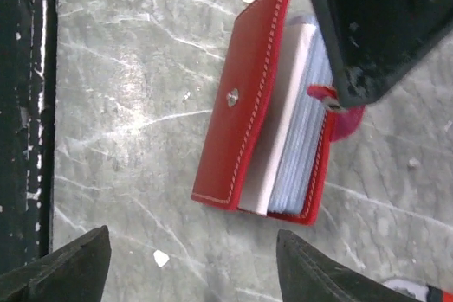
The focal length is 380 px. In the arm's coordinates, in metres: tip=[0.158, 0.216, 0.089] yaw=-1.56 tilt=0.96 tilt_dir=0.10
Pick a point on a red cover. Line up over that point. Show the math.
Red cover: at (250, 67)
Spot straight below the gripper: (214, 232)
Error right in the picture: about 0.024 m
Error up in the picture: about 0.077 m
Picture right, in the arm's axes = (cos(yaw), sin(yaw)) = (cos(-1.56), sin(-1.56)) = (0.011, -1.000)
Picture up, in the arm's axes = (-sin(yaw), cos(yaw)) = (1.000, 0.011)
Move = error right * picture right + error up * picture up = 0.024 * (0.011, -1.000) + 0.077 * (1.000, 0.011) = (0.077, -0.023) m
New position = tip + move = (0.158, 0.216) + (0.077, -0.023) = (0.235, 0.193) m
Length of the move = sqrt(0.077^2 + (-0.023)^2) = 0.080 m
Lined up already (within 0.02 m)? 0.080 >= 0.02, so no
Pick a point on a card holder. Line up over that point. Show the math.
Card holder: at (237, 138)
Spot straight below the gripper: (214, 232)
Error right in the picture: about 0.017 m
Error up in the picture: about 0.043 m
Picture right, in the arm's axes = (cos(yaw), sin(yaw)) = (cos(-1.56), sin(-1.56)) = (0.011, -1.000)
Picture up, in the arm's axes = (-sin(yaw), cos(yaw)) = (1.000, 0.011)
Move = error right * picture right + error up * picture up = 0.017 * (0.011, -1.000) + 0.043 * (1.000, 0.011) = (0.043, -0.017) m
New position = tip + move = (0.158, 0.216) + (0.043, -0.017) = (0.201, 0.199) m
Length of the move = sqrt(0.043^2 + (-0.017)^2) = 0.046 m
Lined up already (within 0.02 m)? 0.046 >= 0.02, so no
